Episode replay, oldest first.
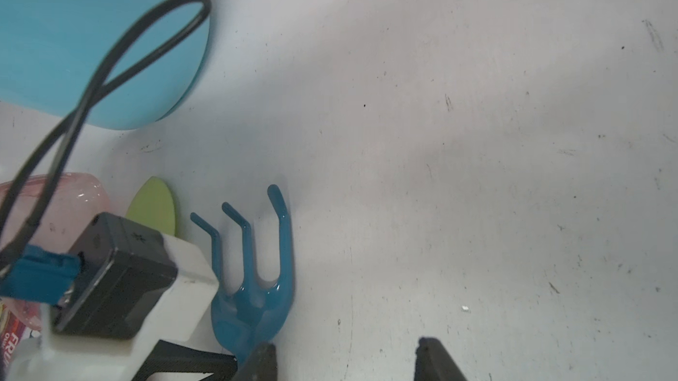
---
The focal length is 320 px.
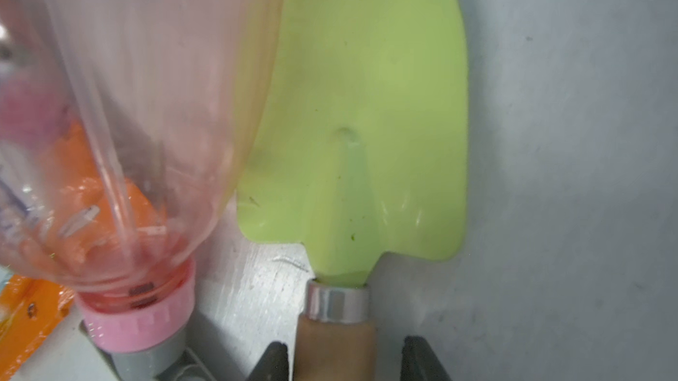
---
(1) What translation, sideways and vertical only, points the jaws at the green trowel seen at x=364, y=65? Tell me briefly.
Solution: It needs 1.2 centimeters to the right and 7.0 centimeters up.
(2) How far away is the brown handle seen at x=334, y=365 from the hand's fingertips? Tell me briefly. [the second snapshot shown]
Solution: My estimate: 1.0 centimeters.
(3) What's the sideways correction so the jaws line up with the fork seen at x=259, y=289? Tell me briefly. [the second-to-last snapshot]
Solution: My estimate is 4.2 centimeters to the left.
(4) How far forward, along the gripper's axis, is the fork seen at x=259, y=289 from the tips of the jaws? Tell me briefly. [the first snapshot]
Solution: Looks like 9.5 centimeters.
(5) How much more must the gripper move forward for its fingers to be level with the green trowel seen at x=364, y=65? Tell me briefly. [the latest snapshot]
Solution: The green trowel seen at x=364, y=65: 3.1 centimeters.
